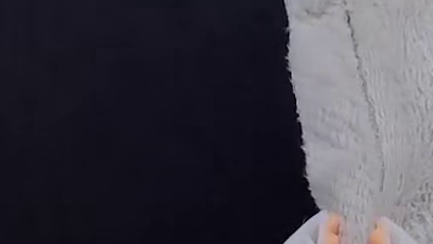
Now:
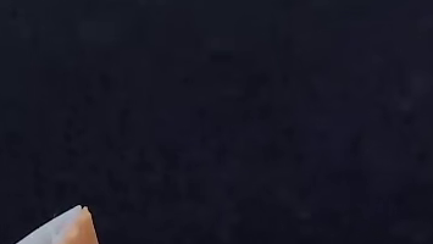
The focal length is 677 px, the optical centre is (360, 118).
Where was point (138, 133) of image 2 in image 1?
[13, 160]
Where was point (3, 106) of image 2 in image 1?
out of view
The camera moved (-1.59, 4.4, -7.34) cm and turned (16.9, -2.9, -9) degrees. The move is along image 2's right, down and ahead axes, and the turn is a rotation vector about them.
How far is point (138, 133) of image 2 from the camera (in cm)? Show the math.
In image 1: (13, 160)
Lens distortion: too large to triangulate
Depth ≈ 25.1 cm
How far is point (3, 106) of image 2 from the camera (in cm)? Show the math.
In image 1: out of view, so can't triangulate
Depth ≈ 25.3 cm
